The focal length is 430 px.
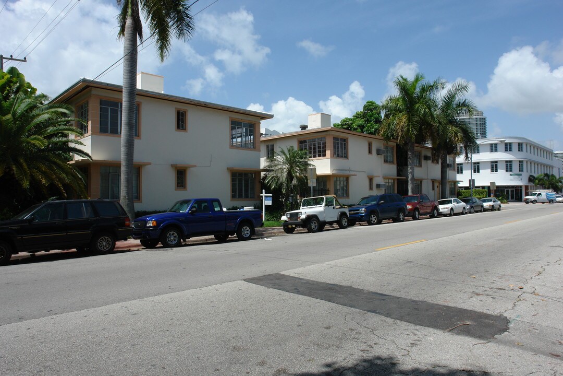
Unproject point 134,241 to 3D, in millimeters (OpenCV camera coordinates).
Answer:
(-5861, 2106, 17094)

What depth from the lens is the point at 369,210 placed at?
24.8 metres

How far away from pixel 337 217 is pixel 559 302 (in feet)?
47.8

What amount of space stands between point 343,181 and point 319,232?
13.0 m

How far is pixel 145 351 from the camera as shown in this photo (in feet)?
15.9

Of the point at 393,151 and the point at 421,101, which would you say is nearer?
the point at 421,101

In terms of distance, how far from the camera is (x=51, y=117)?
1680 cm

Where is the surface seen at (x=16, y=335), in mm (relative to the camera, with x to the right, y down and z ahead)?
(-3344, 1862, 5430)

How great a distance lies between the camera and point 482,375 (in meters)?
4.30

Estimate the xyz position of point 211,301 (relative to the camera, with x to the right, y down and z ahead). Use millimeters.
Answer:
(-1132, 1836, 6988)

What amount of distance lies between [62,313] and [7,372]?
2.14m

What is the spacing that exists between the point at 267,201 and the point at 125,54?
9452 millimetres

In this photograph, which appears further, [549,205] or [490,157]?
[490,157]

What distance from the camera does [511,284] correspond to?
8391 millimetres

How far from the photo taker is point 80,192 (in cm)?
1684

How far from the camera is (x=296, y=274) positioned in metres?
9.20

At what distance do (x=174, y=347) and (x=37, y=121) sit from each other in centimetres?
1425

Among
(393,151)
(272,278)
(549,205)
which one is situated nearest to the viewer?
(272,278)

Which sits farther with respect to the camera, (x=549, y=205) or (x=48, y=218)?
(x=549, y=205)

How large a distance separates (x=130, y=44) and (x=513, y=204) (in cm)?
5348

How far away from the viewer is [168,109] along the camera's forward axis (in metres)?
22.6

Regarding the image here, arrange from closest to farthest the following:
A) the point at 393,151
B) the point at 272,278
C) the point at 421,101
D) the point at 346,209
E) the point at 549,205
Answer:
the point at 272,278 < the point at 346,209 < the point at 421,101 < the point at 393,151 < the point at 549,205

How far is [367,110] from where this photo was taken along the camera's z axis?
147ft
